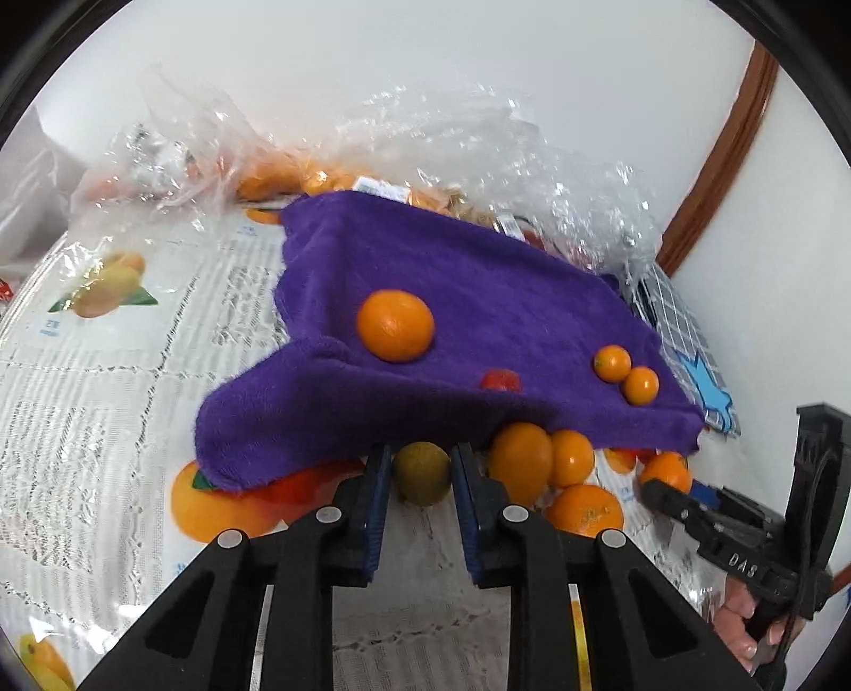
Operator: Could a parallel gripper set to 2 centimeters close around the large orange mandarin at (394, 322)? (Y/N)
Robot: N
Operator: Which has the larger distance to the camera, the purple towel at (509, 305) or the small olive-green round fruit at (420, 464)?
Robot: the purple towel
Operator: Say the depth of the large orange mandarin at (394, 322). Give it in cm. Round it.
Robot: 16 centimeters
